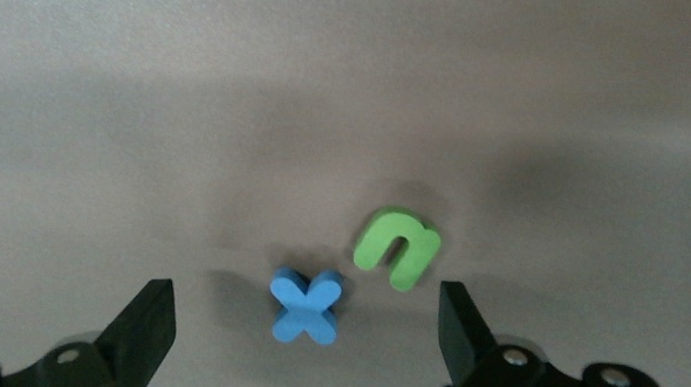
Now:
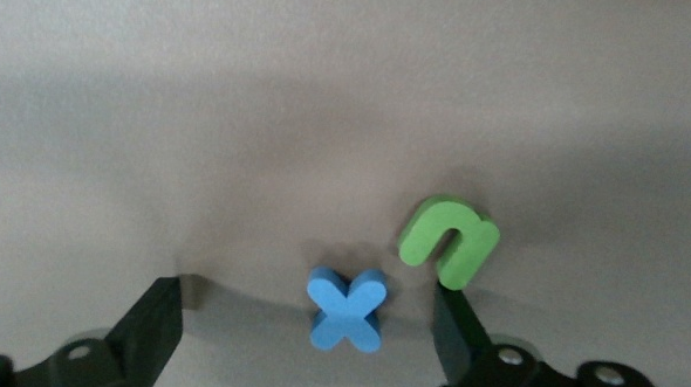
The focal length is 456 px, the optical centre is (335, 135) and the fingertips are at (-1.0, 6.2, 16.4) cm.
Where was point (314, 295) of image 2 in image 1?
[277, 292]
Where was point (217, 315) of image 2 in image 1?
[190, 309]
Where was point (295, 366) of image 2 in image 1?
[259, 357]
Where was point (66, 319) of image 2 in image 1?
[59, 316]
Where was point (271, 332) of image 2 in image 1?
[238, 326]
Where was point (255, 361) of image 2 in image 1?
[223, 353]
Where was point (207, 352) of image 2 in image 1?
[180, 344]
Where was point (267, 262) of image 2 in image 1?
[236, 262]
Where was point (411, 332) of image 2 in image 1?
[364, 327]
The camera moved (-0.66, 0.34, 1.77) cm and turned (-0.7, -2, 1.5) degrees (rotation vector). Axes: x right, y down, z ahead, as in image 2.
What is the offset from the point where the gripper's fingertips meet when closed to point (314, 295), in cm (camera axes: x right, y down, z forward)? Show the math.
In image 1: (277, 292)
Lens distortion: small
Corrected for the turn = (277, 292) rotated by (0.7, 2, -1.5) degrees = (297, 286)
Disparity in x = 297 - 314 = -17 px
Pixels from centre = 297 - 335 = -38 px
Depth = (focal length · move right - pixels from centre · move ahead) / disparity = (456 · (-0.66) - (-38) · 1.77) / (-17) = (-300.96 - (-67.26)) / (-17) = -233.7 / (-17) = 13.7 cm
Right of the camera = (x - centre x) · depth / focal length = (314 - 335) · 13.7 / 456 = -0.6 cm
Down from the camera = (y - centre y) · depth / focal length = (295 - 135) · 13.7 / 456 = 4.8 cm
From the fingertips = (right, down, depth) - fingertips = (-0.6, 4.8, 13.7) - (-1.0, 6.2, 16.4) = (0.4, -1.4, -2.7) cm
Between the fingers? maybe
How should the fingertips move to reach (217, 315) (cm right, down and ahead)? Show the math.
In image 1: (190, 309)
Lens distortion: small, but there's too little parallax to triangulate reliably
Depth by eye ≈ 15.0 cm
Right of the camera = (x - centre x) · depth / focal length = (217 - 335) · 15.0 / 456 = -3.9 cm
Down from the camera = (y - centre y) · depth / focal length = (315 - 135) · 15.0 / 456 = 5.9 cm
From the fingertips = (right, down, depth) - fingertips = (-3.9, 5.9, 15.0) - (-1.0, 6.2, 16.4) = (-2.9, -0.3, -1.4) cm
Between the fingers? maybe
